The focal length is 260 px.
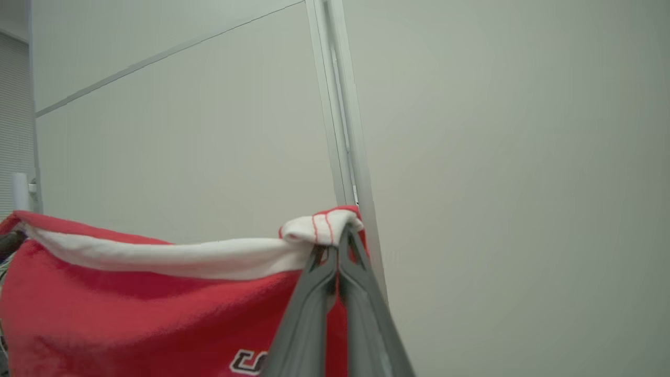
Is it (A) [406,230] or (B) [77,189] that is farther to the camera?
(B) [77,189]

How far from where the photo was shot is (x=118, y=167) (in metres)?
0.75

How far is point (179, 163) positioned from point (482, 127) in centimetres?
70.6

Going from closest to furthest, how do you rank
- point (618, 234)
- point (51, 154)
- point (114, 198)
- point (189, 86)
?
point (618, 234) → point (189, 86) → point (114, 198) → point (51, 154)

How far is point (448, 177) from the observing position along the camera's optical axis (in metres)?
0.47

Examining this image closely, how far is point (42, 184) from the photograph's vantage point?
0.89 meters

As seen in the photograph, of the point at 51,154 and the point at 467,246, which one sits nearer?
the point at 467,246

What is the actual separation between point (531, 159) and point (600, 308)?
0.27m

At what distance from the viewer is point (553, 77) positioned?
0.42 m

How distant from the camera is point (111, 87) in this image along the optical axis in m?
0.77

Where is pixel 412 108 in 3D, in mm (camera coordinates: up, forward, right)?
(194, 496, 150)

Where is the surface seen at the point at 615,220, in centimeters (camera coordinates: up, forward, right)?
(-2.0, 39.1, 44.8)

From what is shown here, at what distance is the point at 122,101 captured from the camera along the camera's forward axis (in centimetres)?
74.8

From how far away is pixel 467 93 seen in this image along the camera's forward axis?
0.46m

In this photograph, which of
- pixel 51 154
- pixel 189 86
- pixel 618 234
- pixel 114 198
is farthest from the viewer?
pixel 51 154

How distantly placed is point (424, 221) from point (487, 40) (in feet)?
1.13

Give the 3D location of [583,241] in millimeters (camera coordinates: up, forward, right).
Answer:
(-54, 406, 407)

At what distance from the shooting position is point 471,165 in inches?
18.19

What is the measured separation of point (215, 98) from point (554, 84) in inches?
27.60

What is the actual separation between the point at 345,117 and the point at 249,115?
234mm

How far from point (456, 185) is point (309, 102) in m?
0.35

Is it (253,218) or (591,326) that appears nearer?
(591,326)

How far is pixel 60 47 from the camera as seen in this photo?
84.0cm
